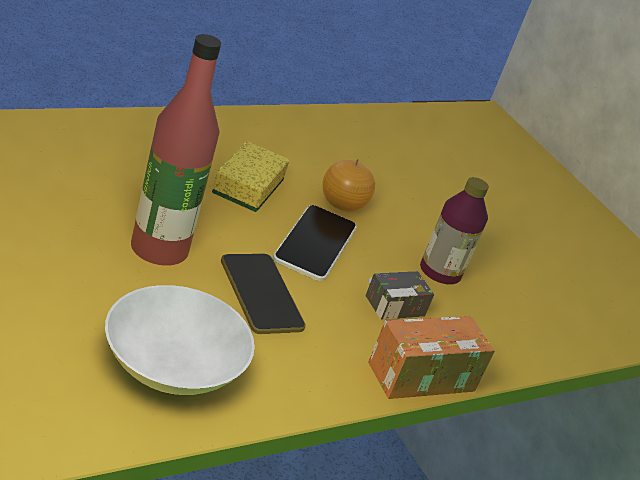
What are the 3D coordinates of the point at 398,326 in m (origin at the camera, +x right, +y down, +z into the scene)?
(0.093, 0.103, 1.272)

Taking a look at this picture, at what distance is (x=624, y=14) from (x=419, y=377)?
806mm

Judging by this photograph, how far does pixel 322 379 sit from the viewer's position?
1.268 meters

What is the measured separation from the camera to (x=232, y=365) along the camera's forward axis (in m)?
1.212

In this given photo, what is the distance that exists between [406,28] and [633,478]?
2769 mm

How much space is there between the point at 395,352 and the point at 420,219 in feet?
1.313

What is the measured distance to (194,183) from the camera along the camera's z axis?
129.3 cm

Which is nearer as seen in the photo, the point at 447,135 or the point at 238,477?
the point at 447,135

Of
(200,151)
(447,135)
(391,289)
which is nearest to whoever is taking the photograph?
(200,151)

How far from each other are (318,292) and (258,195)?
18.1cm

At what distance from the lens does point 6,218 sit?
1.348m

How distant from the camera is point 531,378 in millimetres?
1378

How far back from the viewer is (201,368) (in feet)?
4.004

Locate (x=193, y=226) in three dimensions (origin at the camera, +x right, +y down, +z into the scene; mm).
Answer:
(-160, -17, 1348)

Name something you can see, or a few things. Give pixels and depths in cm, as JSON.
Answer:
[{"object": "bowl", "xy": [179, 339], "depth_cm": 124.9}, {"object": "bottle", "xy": [456, 234], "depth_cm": 144.8}]

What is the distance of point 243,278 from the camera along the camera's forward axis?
1368mm

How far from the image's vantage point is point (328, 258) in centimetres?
145.4

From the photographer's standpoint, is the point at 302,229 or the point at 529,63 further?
the point at 529,63
